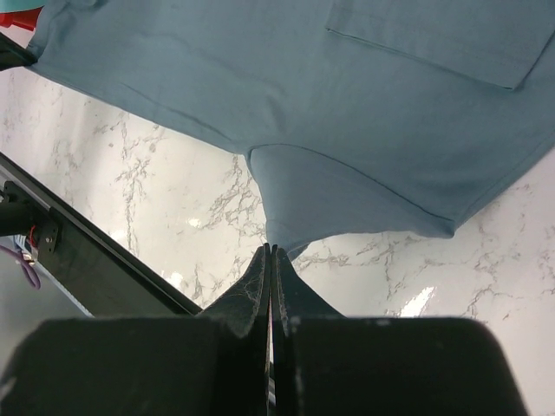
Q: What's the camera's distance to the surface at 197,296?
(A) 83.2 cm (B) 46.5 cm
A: (B) 46.5 cm
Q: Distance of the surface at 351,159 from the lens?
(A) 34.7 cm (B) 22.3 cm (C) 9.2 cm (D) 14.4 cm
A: (A) 34.7 cm
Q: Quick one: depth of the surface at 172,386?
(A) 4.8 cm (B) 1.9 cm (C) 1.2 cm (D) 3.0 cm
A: (D) 3.0 cm
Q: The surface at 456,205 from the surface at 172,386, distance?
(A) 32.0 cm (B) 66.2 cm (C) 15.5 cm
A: (A) 32.0 cm
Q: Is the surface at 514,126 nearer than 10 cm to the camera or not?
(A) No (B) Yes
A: (A) No
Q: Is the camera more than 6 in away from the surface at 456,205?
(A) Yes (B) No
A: (A) Yes
